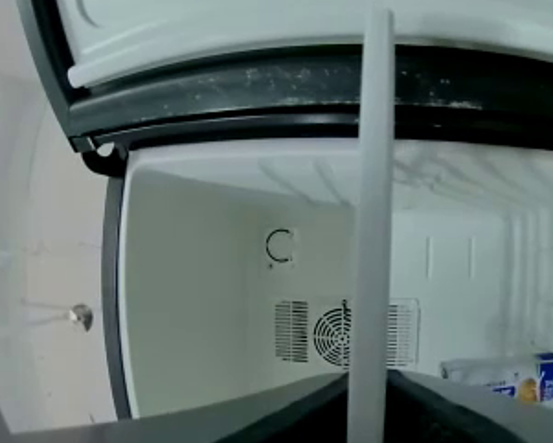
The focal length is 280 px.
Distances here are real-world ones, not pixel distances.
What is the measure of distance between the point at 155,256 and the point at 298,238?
19.4cm

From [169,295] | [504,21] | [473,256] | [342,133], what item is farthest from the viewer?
[473,256]

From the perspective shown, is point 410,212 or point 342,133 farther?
point 410,212

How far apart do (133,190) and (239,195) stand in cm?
10.9

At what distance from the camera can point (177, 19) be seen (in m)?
0.122

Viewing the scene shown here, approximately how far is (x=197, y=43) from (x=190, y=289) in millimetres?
225

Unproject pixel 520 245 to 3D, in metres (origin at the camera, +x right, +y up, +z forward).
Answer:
(0.311, -0.030, 0.265)

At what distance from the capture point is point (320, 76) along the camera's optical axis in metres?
0.114

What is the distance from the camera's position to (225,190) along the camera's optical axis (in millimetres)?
279

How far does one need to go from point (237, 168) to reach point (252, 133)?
0.121ft

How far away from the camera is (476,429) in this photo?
0.047 m

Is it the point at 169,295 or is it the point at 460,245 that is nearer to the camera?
the point at 169,295

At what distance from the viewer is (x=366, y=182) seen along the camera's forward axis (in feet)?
0.254

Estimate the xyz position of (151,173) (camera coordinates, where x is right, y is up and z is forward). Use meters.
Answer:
(-0.103, 0.038, 0.233)

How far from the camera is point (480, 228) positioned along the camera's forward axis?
298mm

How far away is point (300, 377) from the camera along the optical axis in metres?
0.368

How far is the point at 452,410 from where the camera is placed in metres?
0.058

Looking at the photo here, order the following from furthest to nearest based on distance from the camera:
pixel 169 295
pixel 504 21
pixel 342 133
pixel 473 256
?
pixel 473 256, pixel 169 295, pixel 342 133, pixel 504 21

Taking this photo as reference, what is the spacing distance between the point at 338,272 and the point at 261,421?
12.01 inches

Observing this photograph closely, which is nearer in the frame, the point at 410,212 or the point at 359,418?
the point at 359,418

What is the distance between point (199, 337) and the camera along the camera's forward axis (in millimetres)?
296

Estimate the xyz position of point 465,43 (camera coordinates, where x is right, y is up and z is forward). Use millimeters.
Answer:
(71, 76, 84)

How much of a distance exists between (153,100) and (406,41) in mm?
128
